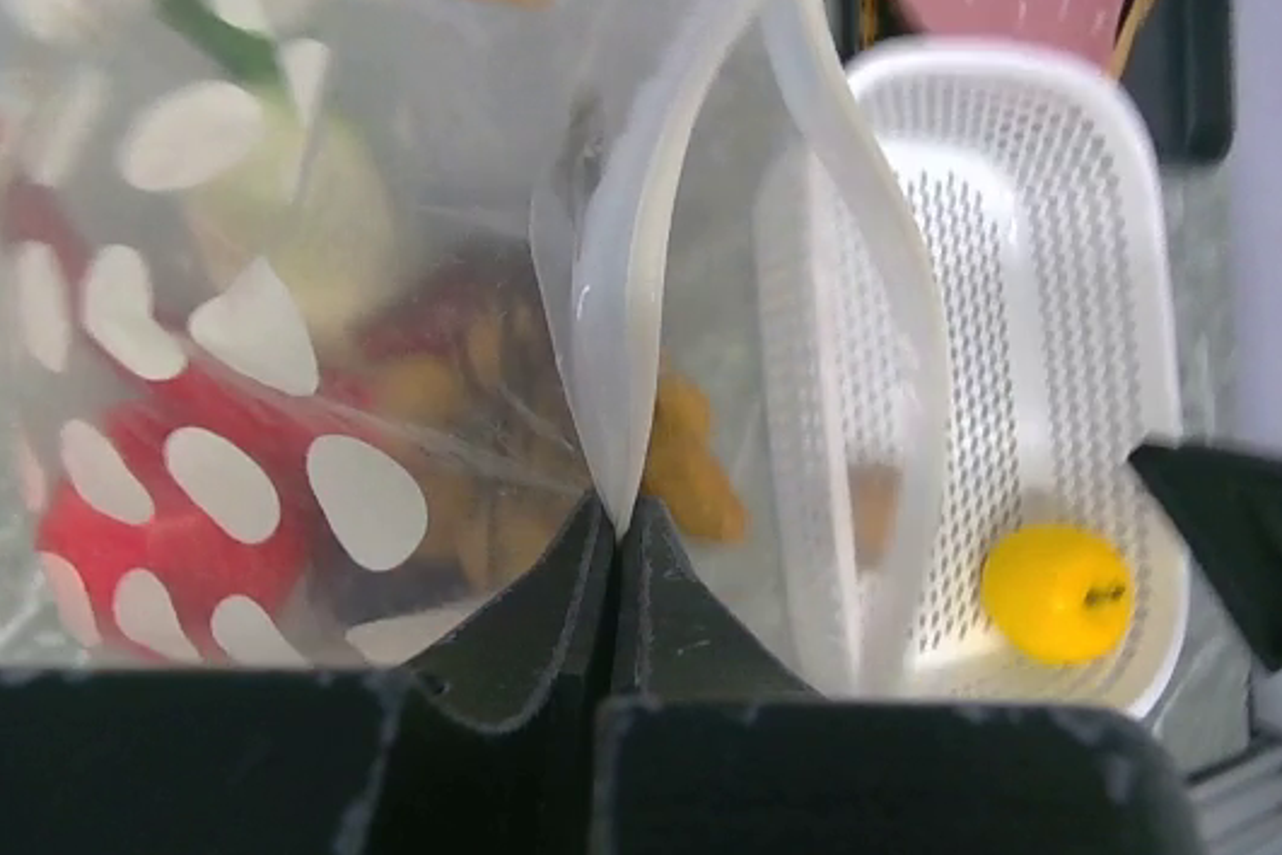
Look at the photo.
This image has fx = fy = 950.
The yellow fruit near (1053, 580) — how wide is it in reality? Give it in centimeters. Answer: 8 cm
What's the depth to the yellow fruit near (1053, 580)? Give it in centimeters. Answer: 51 cm
